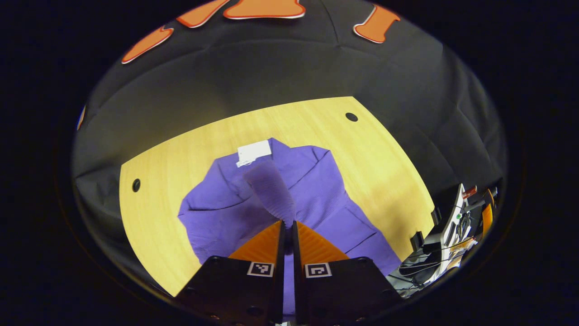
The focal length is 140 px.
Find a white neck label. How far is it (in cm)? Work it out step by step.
Location: (253, 152)
Edges: (238, 157), (270, 148)
Span in pixels = sqrt((270 - 238)^2 + (157 - 148)^2) = 33 px
Physical span ≈ 9.2 cm
Distance from the camera = focal length * physical span / span in pixels = 140 * 9.2 / 33 = 39.0 cm
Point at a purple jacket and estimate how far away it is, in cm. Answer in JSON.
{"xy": [316, 190], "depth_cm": 34.5}
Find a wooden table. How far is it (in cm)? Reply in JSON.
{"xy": [371, 154], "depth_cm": 41.7}
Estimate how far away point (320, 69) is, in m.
0.329
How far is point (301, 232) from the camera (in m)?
0.116
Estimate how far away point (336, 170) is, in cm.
36.9
